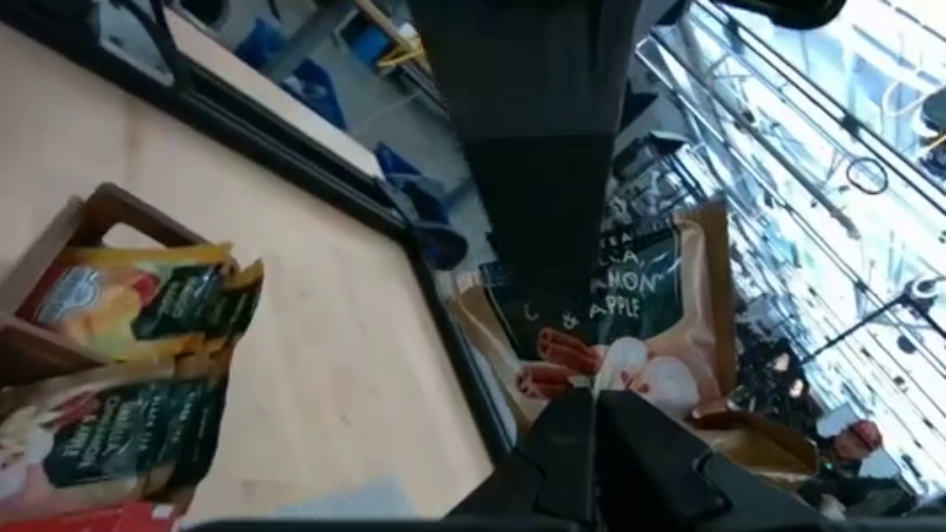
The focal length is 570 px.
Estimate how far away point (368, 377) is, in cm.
44.8
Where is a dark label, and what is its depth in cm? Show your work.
Pixel: (170, 317)
Opposite edges: (155, 338), (206, 266)
Apparent size = sqrt((206 - 155)^2 + (338 - 266)^2) = 88 px
True size ≈ 4.0 cm
Distance from the camera = focal length * true size / apparent size = 570 * 4.0 / 88 = 25.9 cm
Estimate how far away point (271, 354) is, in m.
0.375
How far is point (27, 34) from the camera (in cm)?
36.7
